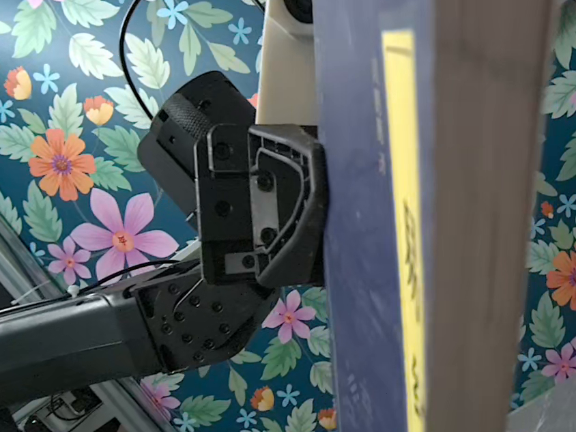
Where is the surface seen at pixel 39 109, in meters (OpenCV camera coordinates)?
(-0.314, -0.133, 0.779)

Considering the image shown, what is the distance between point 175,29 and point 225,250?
522 mm

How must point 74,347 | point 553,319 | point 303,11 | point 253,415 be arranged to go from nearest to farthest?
point 303,11, point 74,347, point 553,319, point 253,415

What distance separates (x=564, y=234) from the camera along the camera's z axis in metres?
0.539

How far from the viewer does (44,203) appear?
31.89 inches

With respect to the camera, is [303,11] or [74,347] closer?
[303,11]

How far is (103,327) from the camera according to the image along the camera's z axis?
13.35 inches

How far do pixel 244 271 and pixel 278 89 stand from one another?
0.271 ft

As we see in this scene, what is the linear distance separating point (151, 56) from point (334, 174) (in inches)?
24.17

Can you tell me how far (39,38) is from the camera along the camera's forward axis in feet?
2.480

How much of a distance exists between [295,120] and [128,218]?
0.578 m

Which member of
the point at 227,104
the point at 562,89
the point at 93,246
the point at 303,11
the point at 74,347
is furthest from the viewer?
the point at 93,246

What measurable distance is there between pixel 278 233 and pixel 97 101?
62.2cm

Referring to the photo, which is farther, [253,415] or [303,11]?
[253,415]

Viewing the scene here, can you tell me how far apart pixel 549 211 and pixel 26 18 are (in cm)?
72.6

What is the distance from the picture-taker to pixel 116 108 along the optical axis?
2.428 feet

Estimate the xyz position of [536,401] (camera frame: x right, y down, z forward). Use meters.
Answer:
(0.303, 0.219, 0.507)

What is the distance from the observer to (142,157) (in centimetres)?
32.5

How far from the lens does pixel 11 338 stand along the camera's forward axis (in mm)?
355

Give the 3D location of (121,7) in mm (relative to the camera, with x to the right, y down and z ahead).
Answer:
(-196, -249, 707)

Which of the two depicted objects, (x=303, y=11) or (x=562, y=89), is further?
(x=562, y=89)

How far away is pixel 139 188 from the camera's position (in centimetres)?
75.5

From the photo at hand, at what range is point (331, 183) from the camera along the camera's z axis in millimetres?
150
